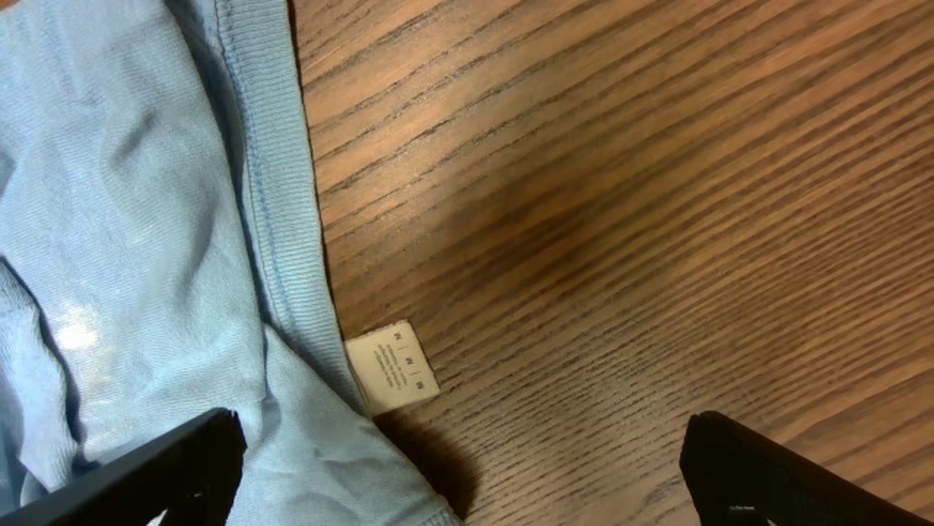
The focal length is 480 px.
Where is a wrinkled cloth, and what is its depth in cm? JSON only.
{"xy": [167, 309], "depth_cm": 13.2}
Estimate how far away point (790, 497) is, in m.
0.065
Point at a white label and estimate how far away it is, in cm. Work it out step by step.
Location: (394, 373)
Endpoints: (377, 331), (405, 403)
Apparent span = sqrt((405 - 377)^2 + (403 - 331)^2) = 77 px
Real span ≈ 2.5 cm
Depth = focal length * real span / apparent span = 480 * 2.5 / 77 = 15.6 cm
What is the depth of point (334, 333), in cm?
14.5
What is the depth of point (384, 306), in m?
0.146
